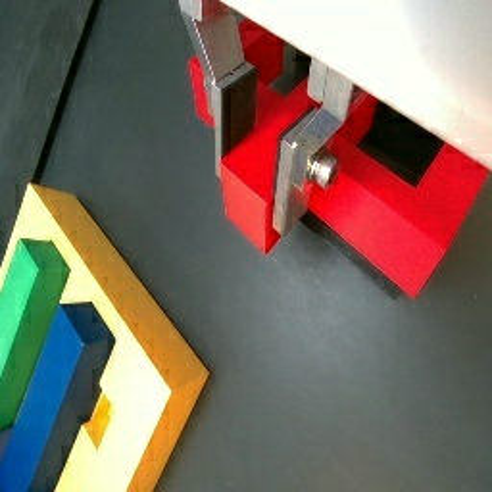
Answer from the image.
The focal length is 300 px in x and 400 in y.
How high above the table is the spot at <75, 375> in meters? 0.077
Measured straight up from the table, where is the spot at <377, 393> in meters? 0.000
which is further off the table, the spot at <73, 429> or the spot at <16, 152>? spot at <73, 429>
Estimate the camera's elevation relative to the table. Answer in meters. 0.226
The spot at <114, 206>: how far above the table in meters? 0.000
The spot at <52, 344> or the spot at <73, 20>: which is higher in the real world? spot at <52, 344>
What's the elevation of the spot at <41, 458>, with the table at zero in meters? 0.078
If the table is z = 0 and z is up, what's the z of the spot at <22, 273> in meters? 0.081
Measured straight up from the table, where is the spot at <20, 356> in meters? 0.070
